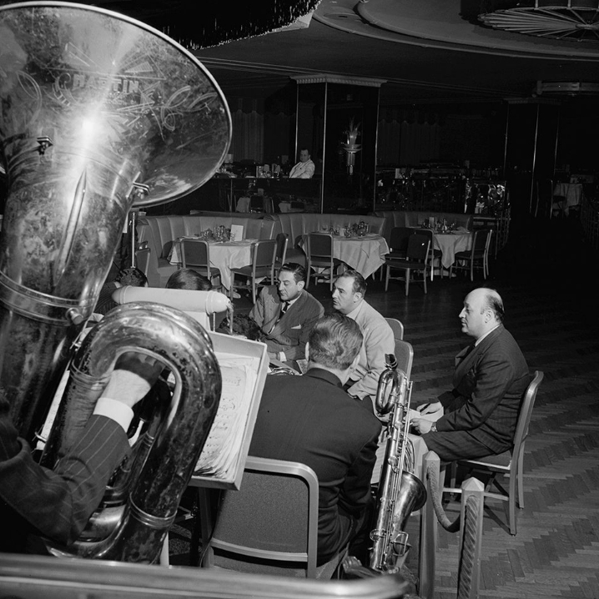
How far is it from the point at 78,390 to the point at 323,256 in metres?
8.03

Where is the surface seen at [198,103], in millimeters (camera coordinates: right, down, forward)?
(-222, -429, 1593)

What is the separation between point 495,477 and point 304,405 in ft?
6.78

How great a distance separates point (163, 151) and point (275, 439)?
1.03 m

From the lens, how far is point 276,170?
14985 millimetres

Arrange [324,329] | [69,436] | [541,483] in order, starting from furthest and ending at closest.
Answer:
1. [541,483]
2. [324,329]
3. [69,436]

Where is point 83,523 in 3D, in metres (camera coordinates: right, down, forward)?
(-0.39, 0.40, 1.30)

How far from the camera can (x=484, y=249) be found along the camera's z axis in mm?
10326

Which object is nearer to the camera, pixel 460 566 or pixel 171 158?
pixel 171 158

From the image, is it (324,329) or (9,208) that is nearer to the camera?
(9,208)

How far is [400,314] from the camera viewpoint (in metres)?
8.20

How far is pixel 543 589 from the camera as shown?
9.54 ft

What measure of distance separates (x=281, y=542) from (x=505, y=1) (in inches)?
218

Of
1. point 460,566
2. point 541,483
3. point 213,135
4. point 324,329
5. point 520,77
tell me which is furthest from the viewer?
point 520,77

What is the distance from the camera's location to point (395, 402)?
2.65 meters

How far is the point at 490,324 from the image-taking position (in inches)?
139

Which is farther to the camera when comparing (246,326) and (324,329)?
(246,326)

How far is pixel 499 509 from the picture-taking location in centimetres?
367

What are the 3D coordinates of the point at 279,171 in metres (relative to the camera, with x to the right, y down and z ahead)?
(-0.41, -2.59, 14.67)

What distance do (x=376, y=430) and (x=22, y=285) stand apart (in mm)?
1298

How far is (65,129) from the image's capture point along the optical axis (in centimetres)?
149

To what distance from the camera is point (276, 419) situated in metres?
2.33

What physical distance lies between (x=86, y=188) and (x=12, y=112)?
266mm
